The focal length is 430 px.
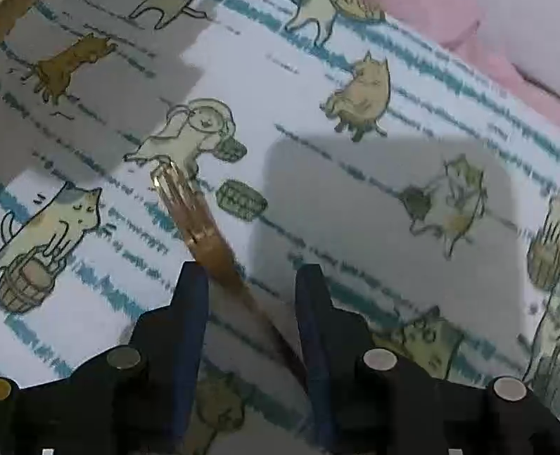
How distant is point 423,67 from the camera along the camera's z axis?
0.571ft

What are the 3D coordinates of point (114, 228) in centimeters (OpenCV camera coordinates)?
(-5.4, 0.1, 13.5)

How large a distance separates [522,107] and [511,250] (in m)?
0.070

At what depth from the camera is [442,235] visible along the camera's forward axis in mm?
148

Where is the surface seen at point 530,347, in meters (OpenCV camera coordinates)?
(0.090, 0.046, 0.133)

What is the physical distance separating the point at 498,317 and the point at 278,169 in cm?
9.5

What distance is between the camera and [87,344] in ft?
0.387

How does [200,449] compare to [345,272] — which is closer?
[200,449]

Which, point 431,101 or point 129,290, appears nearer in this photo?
point 129,290

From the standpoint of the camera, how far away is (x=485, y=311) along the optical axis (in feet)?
0.451

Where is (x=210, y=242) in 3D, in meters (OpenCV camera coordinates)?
(-0.022, 0.005, 0.137)

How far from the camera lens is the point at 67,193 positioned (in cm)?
13.8

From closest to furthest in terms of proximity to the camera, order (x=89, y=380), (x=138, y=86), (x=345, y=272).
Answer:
(x=89, y=380) < (x=345, y=272) < (x=138, y=86)

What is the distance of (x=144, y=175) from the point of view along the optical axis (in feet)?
0.475

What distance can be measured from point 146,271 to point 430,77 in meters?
0.141

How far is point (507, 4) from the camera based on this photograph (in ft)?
0.589

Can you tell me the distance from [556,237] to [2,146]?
225 millimetres

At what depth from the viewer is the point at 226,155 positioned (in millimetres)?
153

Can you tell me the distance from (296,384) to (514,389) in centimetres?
6.6

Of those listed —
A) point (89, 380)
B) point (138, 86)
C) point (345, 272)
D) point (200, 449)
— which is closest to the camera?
point (89, 380)

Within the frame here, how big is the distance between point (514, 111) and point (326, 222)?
0.105 meters

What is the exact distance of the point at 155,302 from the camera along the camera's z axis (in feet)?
0.417

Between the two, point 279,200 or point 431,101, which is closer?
point 279,200
